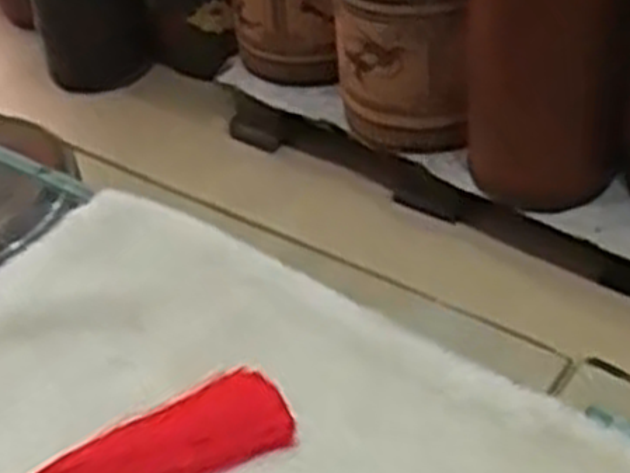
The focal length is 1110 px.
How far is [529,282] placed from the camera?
1.987 m

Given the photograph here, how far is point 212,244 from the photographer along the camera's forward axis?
2.306 feet

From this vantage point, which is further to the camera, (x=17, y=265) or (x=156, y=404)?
(x=17, y=265)

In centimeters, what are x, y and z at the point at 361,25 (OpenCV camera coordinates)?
(8.2, -37.3, 195.0)

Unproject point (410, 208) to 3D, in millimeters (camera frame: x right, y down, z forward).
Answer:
(183, -54, 2123)

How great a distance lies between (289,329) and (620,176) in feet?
4.383

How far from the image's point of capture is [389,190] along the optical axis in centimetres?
212.7

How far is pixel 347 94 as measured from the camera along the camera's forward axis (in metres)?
2.079

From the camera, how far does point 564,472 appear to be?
559 millimetres

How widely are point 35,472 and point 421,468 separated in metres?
0.196

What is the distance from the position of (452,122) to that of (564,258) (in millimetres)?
310

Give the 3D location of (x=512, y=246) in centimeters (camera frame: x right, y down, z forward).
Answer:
(35.8, 1.7, 200.5)

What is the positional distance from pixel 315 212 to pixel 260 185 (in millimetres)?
147

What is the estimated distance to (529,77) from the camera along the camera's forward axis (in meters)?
1.805

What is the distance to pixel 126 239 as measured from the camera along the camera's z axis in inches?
28.11

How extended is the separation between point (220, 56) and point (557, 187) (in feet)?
3.027

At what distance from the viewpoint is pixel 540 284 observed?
197.2 cm

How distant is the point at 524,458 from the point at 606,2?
1219mm

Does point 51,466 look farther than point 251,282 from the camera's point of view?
No

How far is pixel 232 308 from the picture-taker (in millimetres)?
672
